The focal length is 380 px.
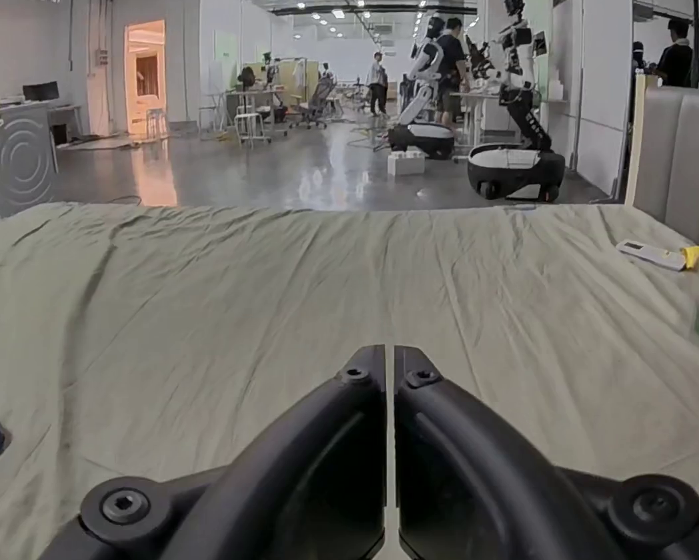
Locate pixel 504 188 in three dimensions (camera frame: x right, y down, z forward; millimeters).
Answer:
(1074, -605, 2414)

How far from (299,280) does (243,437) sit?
12.71 inches

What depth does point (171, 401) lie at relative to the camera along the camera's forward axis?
0.393 meters

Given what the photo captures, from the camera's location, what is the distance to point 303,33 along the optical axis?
6136mm

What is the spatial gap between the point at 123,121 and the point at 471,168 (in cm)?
694.9

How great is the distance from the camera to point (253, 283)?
2.079 ft

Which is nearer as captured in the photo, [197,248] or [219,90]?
[197,248]

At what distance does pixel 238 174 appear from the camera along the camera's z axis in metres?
3.715

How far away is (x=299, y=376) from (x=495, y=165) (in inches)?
92.71

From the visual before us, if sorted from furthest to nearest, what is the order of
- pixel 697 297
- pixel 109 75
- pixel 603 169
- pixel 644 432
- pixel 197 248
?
pixel 109 75, pixel 603 169, pixel 197 248, pixel 697 297, pixel 644 432

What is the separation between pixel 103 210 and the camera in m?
0.980

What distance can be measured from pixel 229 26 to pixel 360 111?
3.342 meters

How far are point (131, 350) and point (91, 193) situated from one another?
12.447 ft

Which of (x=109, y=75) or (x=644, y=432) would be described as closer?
(x=644, y=432)

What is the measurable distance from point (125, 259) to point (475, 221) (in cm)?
78.0

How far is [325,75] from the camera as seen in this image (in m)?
6.054

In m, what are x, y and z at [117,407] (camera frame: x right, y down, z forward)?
(-0.261, 0.157, 0.373)

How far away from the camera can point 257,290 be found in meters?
0.616

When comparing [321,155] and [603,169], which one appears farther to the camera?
[321,155]

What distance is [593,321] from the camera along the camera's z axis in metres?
0.473

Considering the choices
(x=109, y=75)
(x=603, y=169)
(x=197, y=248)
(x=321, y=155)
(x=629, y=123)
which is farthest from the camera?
(x=109, y=75)

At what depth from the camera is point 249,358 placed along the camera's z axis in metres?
0.465

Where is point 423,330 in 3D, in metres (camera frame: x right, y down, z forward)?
(0.097, 0.070, 0.506)
